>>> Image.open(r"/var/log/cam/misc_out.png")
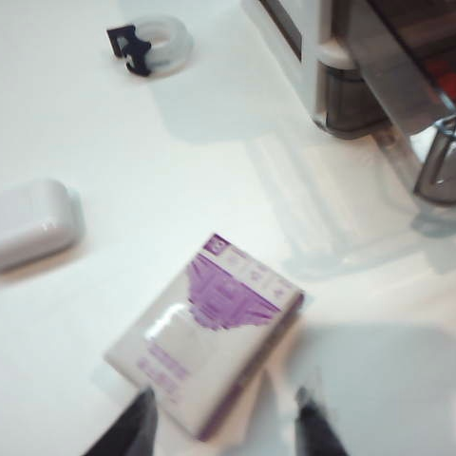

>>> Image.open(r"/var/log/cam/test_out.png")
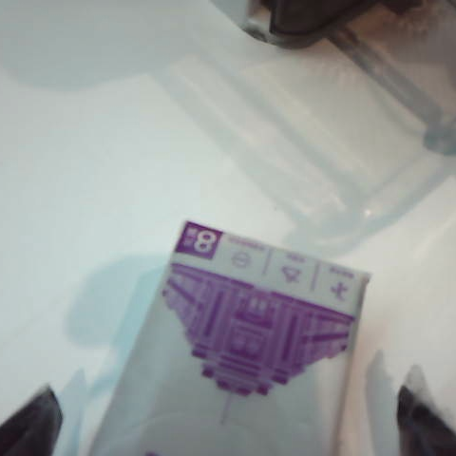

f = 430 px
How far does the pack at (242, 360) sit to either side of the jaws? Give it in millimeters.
That's 3 mm to the right.
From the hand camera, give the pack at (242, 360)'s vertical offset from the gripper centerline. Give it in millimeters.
Move 3 mm up.
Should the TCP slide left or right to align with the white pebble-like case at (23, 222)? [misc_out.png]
Left!
